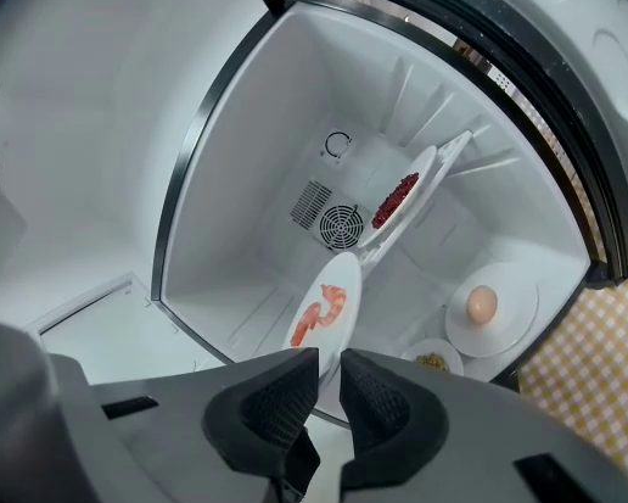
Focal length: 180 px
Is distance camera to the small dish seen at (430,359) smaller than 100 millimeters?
no
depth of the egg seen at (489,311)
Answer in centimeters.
18.2 centimeters
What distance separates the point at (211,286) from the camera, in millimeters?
277 millimeters
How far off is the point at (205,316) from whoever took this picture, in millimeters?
234 millimeters
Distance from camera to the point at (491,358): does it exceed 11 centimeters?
yes
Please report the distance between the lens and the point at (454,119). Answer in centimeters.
12.6 centimeters
